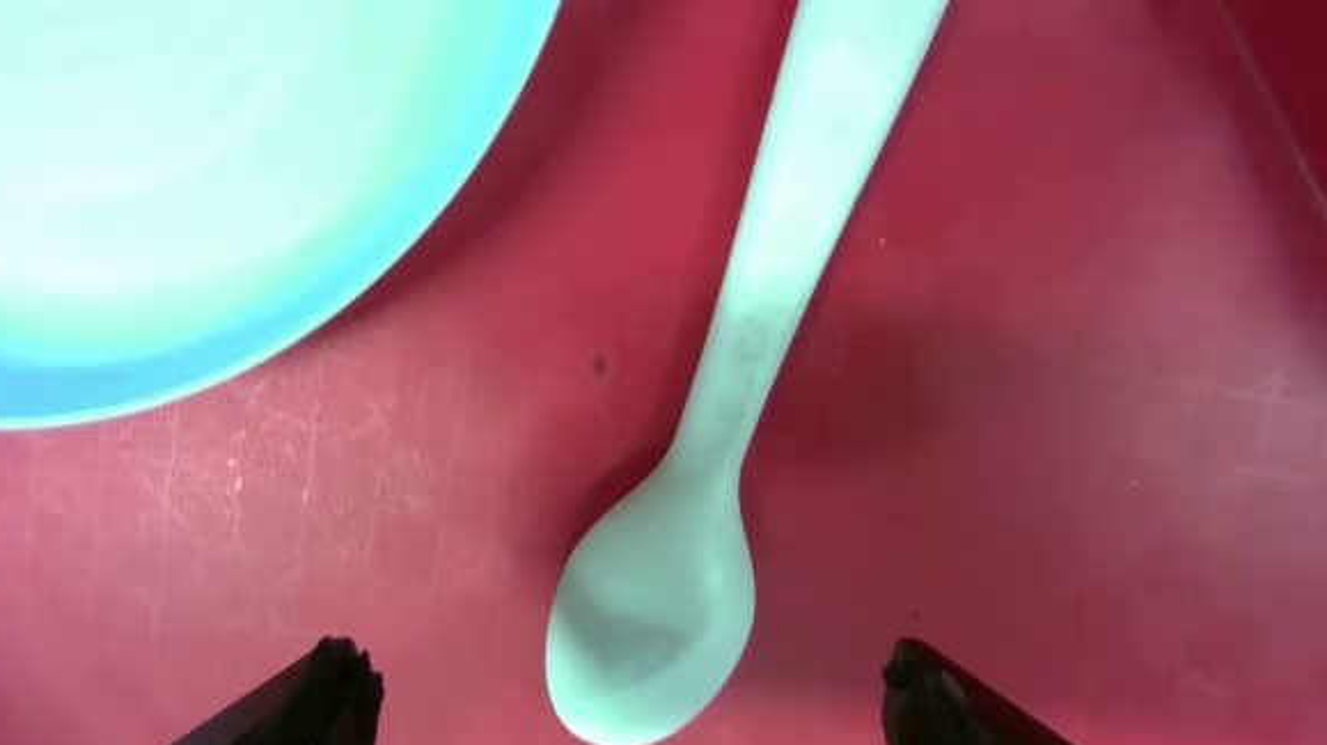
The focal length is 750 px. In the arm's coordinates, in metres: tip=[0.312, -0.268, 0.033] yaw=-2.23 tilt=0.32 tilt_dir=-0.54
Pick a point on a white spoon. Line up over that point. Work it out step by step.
White spoon: pixel (654, 599)
Going straight down, the gripper lands at: (632, 590)
Gap right in the image ≈ 0.003 m
Gap up in the image ≈ -0.001 m
Image right, in the arm's axes = (cos(yaw), sin(yaw)) = (cos(-2.23), sin(-2.23)) = (-0.612, -0.790)
Image up, in the arm's axes = (-sin(yaw), cos(yaw)) = (0.790, -0.612)
Move = gap right × image right + gap up × image up = 0.003 × (-0.612, -0.790) + (-0.001) × (0.790, -0.612) = (-0.003, -0.002) m
Goal = tip + move = (0.312, -0.268) + (-0.003, -0.002) = (0.309, -0.270) m
Length of the move = √((-0.003)² + (-0.002)²) = 0.004 m
Lined up before moving (within 0.02 m)? 0.004 < 0.02, so yes
